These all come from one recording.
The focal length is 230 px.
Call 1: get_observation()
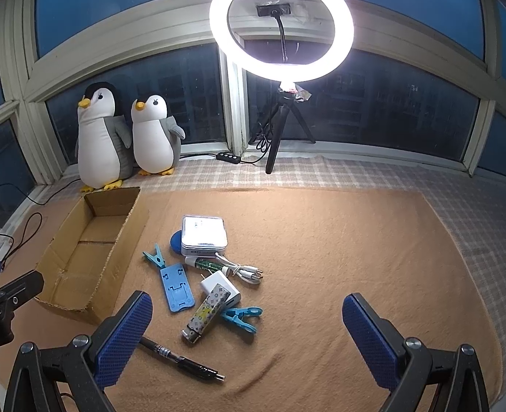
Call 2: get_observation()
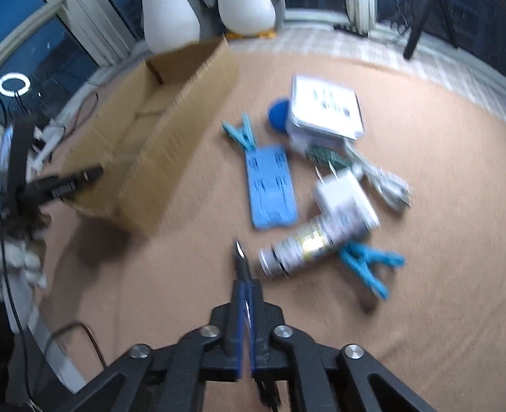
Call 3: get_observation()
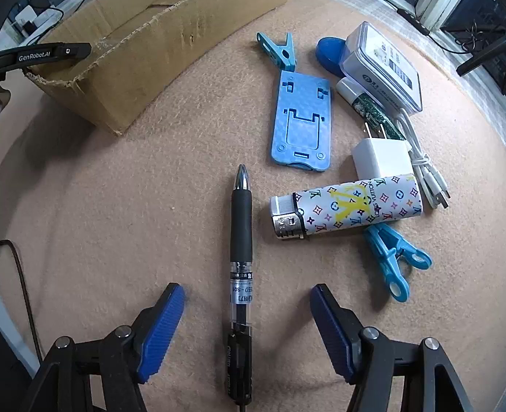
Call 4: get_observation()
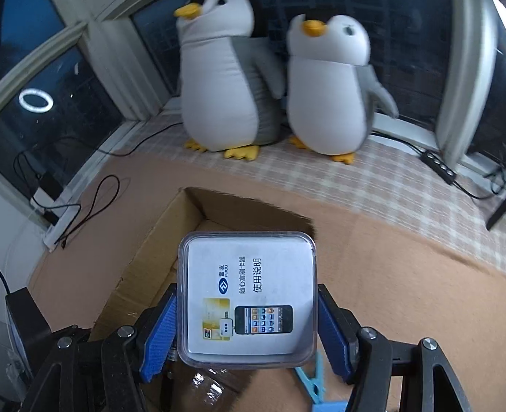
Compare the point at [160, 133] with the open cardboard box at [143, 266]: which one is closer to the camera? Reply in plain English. The open cardboard box at [143, 266], it seems.
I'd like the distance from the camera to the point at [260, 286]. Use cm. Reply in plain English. I'd say 10 centimetres.
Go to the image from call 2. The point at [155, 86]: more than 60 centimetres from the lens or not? no
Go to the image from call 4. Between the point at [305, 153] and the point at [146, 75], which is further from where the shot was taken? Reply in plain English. The point at [146, 75] is farther.
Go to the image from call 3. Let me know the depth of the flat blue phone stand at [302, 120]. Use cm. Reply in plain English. Close to 14 centimetres.
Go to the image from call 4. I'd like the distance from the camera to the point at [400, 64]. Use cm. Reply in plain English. That's 24 centimetres.
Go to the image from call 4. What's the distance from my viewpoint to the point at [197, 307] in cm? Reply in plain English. It's about 10 centimetres away.
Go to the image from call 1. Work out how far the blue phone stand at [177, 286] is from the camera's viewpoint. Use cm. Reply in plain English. 29 centimetres, roughly.
